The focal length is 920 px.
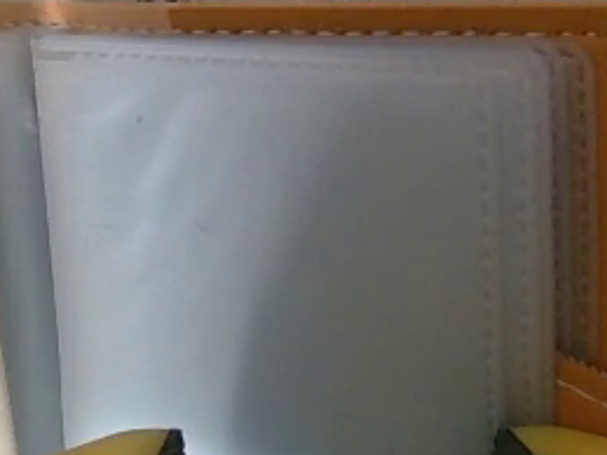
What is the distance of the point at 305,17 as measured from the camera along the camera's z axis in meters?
0.098

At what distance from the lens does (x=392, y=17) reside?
0.093 meters

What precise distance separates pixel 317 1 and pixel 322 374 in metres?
0.040

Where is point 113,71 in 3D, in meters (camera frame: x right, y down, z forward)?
(-0.021, -0.018, 0.103)

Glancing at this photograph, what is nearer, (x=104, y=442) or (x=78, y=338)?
(x=104, y=442)

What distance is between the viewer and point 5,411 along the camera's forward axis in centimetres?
12.8

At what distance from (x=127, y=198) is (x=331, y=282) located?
2.7 centimetres

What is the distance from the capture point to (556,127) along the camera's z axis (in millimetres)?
83

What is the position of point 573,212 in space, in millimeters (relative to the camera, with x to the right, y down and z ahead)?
(26, -2, 86)

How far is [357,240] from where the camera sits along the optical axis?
0.094 metres

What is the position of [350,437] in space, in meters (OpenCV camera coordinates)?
(0.005, 0.022, 0.102)

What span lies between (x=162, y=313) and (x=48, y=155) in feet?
0.077

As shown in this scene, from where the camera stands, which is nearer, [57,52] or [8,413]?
[57,52]

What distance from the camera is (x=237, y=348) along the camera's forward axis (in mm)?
105

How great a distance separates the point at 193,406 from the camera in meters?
0.112

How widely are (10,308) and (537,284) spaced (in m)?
0.069

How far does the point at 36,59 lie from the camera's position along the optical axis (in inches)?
4.27

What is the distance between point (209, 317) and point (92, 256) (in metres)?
0.017

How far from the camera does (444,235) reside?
0.090 m

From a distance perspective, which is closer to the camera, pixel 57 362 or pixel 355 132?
pixel 355 132
